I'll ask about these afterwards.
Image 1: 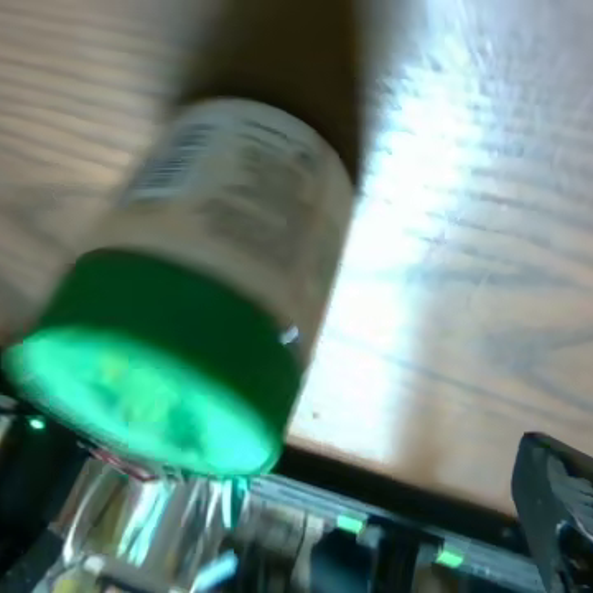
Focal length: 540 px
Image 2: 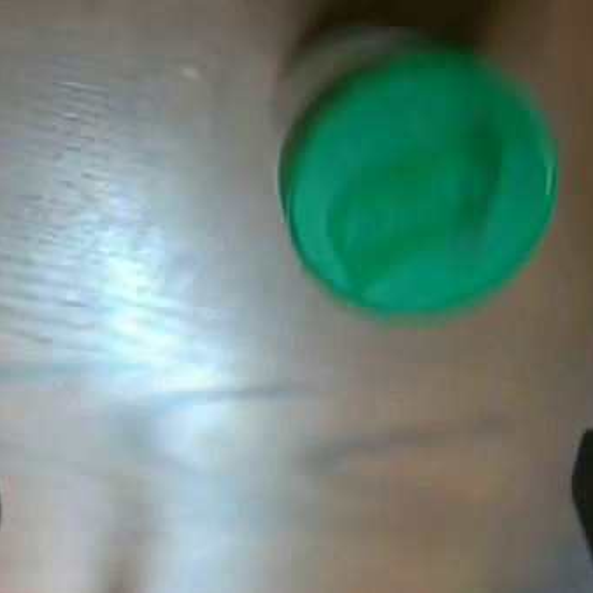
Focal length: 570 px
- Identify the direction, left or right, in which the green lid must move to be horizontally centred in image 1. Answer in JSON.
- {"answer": "right"}
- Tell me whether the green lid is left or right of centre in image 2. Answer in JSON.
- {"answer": "right"}
